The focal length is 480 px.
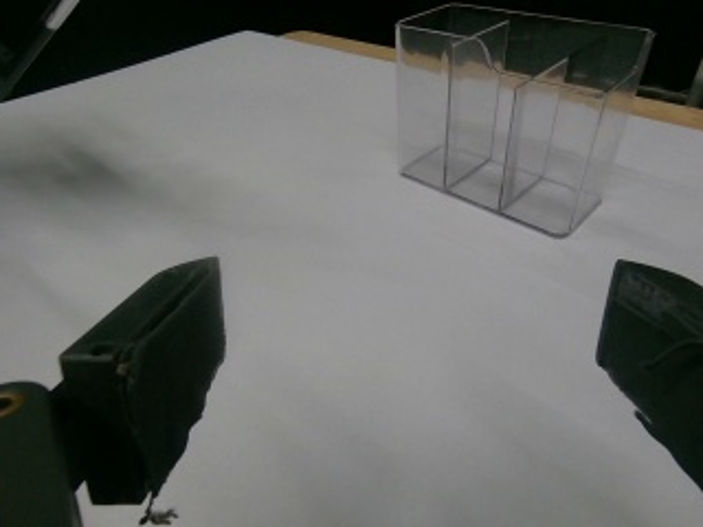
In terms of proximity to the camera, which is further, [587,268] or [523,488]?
[587,268]

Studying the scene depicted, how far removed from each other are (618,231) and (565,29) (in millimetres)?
121

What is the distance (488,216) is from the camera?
0.973 ft

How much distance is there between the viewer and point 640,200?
297 mm

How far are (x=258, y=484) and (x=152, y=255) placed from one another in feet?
0.543

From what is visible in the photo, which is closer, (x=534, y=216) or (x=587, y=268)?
(x=587, y=268)

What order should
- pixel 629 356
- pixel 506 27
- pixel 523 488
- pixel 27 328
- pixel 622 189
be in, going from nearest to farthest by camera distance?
1. pixel 629 356
2. pixel 523 488
3. pixel 27 328
4. pixel 506 27
5. pixel 622 189

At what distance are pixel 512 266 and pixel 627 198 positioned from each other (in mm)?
106

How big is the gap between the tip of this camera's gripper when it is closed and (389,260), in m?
0.159

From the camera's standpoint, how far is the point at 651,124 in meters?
0.378

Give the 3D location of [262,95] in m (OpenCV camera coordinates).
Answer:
(-0.089, -0.169, 0.482)

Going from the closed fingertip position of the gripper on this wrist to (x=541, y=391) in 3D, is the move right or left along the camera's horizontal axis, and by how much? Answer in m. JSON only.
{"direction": "right", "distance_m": 0.068}

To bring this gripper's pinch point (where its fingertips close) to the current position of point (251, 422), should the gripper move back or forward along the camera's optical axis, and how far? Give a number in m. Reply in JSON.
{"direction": "forward", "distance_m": 0.086}

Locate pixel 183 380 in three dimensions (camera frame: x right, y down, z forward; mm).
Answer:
(-27, 19, 78)

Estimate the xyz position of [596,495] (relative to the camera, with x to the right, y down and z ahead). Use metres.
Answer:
(0.086, 0.081, 0.164)

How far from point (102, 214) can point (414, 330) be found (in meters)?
0.235

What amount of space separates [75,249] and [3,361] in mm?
88

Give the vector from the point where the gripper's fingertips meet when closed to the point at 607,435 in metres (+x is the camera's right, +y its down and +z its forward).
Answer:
(0.087, 0.060, 0.068)

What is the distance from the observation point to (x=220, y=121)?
0.437m

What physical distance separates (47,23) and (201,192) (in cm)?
13.6

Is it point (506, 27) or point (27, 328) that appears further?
point (506, 27)

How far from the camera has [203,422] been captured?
0.654ft

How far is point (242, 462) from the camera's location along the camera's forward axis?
0.185 metres

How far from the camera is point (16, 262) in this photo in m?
0.295

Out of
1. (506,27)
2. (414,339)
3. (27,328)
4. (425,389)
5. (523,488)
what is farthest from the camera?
(506,27)

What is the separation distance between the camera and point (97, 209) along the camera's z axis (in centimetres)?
33.4

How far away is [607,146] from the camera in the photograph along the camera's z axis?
0.255 metres
